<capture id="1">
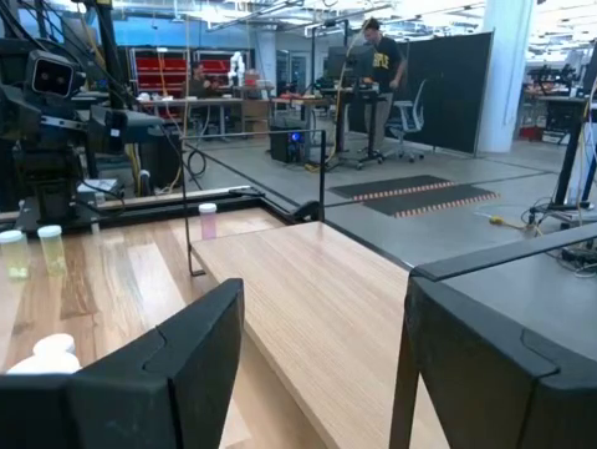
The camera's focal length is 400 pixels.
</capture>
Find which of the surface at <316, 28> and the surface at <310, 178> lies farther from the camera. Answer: The surface at <316, 28>.
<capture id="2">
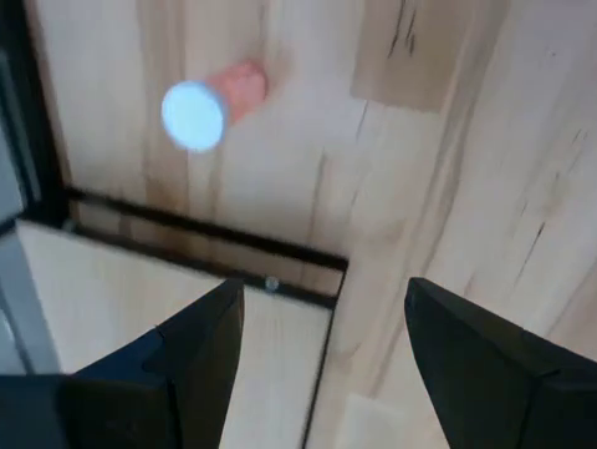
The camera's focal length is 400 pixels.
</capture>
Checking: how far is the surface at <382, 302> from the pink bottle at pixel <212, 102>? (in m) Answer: Approx. 0.17 m.
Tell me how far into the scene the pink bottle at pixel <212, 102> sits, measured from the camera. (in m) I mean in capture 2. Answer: Approx. 0.16 m.
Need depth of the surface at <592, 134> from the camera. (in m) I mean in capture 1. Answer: Approx. 2.17 m.
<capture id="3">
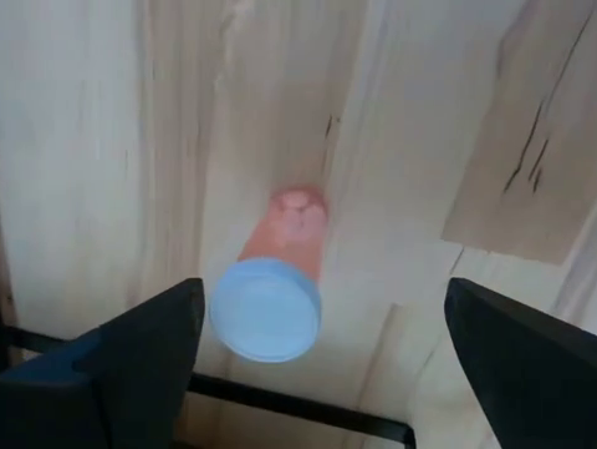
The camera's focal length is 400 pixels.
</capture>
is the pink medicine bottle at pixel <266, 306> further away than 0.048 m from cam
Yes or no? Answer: Yes.
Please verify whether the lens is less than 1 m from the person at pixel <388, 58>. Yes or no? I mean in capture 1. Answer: No.
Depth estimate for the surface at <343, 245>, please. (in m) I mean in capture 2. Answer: Approx. 0.24 m.
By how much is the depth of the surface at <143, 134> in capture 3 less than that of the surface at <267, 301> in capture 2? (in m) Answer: 0.08 m.
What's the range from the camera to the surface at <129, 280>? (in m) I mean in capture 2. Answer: Approx. 0.25 m.
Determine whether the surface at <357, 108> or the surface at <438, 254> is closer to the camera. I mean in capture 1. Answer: The surface at <438, 254>.
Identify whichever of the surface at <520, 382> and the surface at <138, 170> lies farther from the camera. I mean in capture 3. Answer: The surface at <138, 170>.
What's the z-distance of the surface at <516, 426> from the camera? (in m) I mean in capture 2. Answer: Approx. 0.06 m.
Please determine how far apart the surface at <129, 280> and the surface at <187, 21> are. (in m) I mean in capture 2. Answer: Approx. 0.15 m.
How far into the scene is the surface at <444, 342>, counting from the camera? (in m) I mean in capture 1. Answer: Approx. 0.08 m.
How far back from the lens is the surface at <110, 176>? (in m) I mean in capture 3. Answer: Approx. 0.15 m.
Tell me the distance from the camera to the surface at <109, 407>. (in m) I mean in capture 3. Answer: Approx. 0.06 m.
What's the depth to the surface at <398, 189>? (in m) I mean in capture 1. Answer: Approx. 2.79 m.
